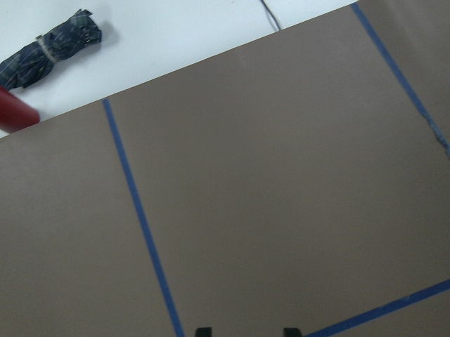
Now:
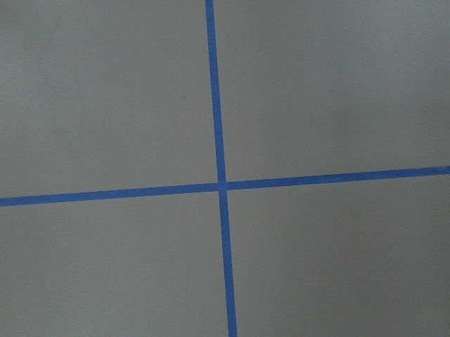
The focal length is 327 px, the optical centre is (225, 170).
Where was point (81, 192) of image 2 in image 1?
out of view
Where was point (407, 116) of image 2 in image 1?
[351, 254]
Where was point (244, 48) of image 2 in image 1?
[178, 232]
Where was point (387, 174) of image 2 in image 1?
[352, 322]
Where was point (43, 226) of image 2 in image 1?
out of view
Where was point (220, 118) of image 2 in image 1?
[173, 310]
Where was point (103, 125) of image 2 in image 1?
out of view
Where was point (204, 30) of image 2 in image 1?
[138, 226]
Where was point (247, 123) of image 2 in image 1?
[200, 308]
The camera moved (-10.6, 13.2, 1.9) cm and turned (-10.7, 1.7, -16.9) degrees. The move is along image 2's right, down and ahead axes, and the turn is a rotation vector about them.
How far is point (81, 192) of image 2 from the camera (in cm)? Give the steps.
In image 1: out of view, so can't triangulate
Depth by eye ≈ 39.6 cm
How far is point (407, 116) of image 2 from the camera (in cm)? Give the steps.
In image 1: (351, 254)
Lens distortion: small
Without the rotation = (351, 254) rotated by (10.7, -1.7, 16.9) degrees = (316, 221)
Shift in y = 221 - 116 = 105 px
Pixels from centre = 221 - 170 = 51 px
Depth = (focal length × move down - pixels from centre × move ahead) / shift = (327 × 13.2 - 51 × 1.9) / 105 = (4316.4 - 96.9) / 105 = 4219.5 / 105 = 40.2 cm
